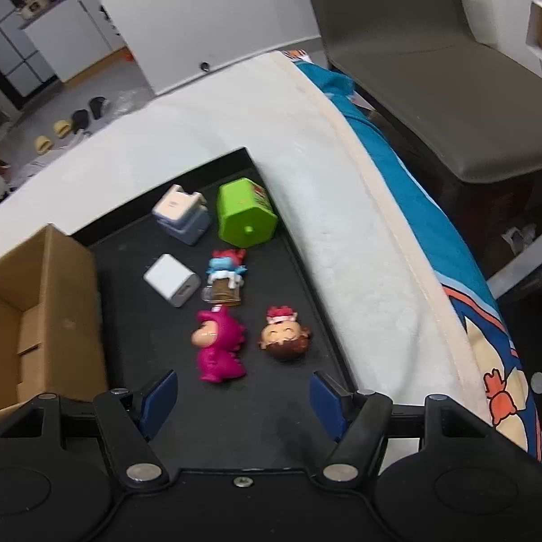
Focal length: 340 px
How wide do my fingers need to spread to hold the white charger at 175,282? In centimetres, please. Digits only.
3.7
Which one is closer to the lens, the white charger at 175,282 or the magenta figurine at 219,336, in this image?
magenta figurine
